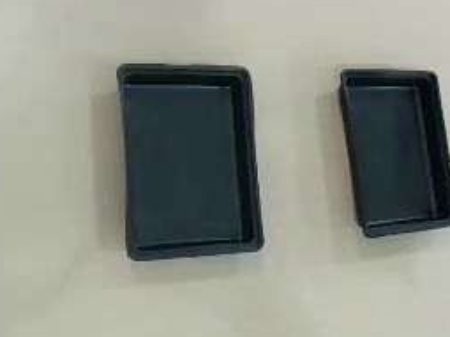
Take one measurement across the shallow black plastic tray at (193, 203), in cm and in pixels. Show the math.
Physical span: about 13.1 cm
Edges: (126, 163), (254, 157)
Apparent span = sqrt((254 - 126)^2 + (163 - 157)^2) = 128 px
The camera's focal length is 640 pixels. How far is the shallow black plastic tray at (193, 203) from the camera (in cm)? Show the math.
Distance = focal length * physical span / apparent span = 640 * 13.1 / 128 = 65.5 cm
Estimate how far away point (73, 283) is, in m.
0.595
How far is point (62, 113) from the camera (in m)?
0.593
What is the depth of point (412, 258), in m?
0.746
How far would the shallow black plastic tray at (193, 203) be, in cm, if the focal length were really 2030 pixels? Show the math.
Distance = focal length * physical span / apparent span = 2030 * 13.1 / 128 = 207.8 cm
